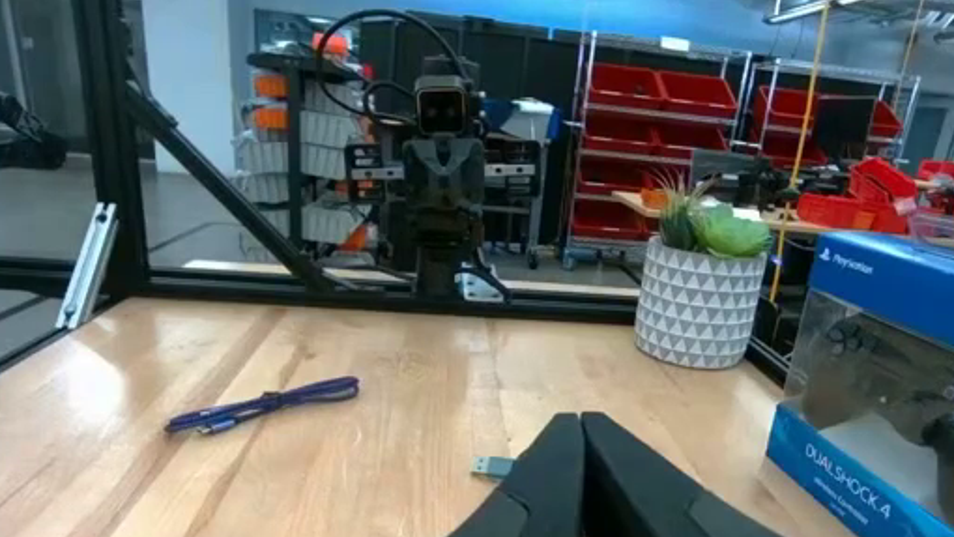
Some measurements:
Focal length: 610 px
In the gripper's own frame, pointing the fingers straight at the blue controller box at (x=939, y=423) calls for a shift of 23.7 centimeters right and 11.6 centimeters down.
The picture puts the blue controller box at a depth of 34.9 centimeters.
